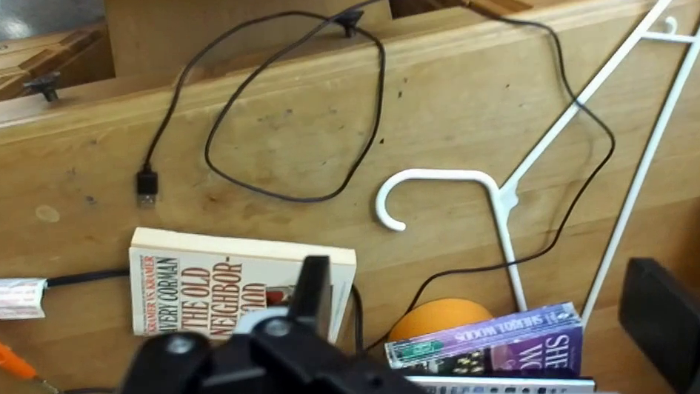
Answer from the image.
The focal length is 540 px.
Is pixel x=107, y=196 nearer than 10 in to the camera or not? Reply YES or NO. NO.
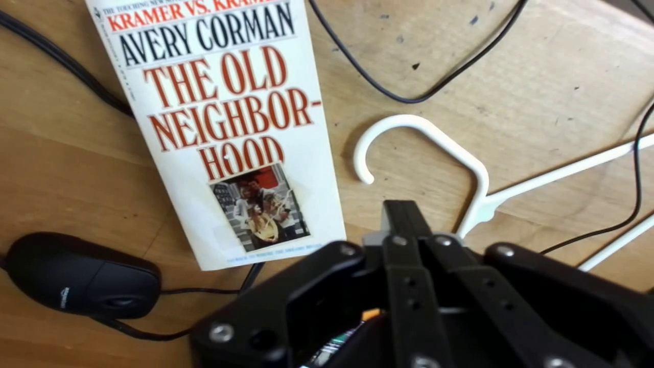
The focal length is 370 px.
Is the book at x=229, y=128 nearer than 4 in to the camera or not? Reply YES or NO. NO.
